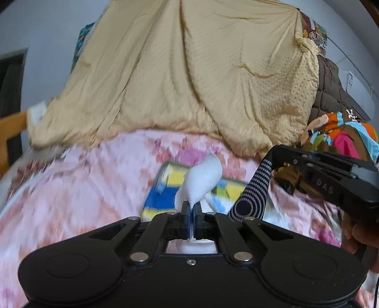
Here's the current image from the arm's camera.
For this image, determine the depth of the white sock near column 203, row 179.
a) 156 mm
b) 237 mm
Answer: a
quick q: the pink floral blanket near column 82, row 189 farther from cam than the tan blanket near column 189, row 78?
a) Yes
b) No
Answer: b
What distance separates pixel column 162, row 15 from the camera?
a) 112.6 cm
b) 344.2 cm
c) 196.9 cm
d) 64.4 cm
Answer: d
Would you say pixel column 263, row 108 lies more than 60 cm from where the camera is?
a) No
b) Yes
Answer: b
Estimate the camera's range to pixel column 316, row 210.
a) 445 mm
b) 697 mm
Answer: a
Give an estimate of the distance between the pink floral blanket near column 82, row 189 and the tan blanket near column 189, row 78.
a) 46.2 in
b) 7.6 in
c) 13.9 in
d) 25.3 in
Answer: d
